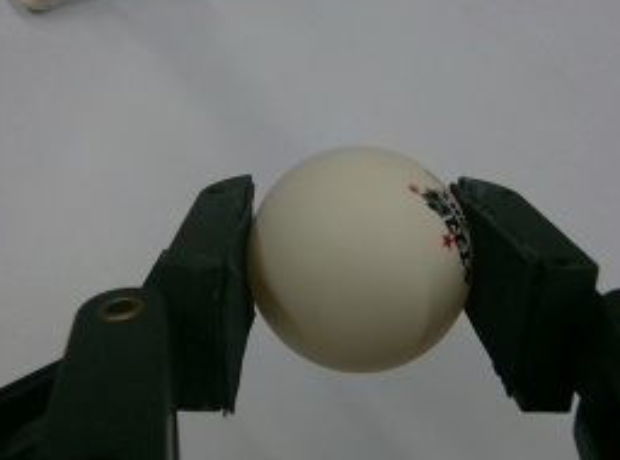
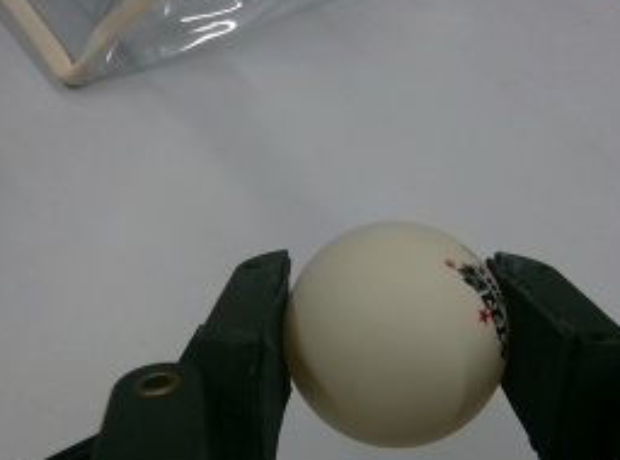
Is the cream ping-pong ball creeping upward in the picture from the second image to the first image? yes
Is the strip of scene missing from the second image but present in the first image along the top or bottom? bottom
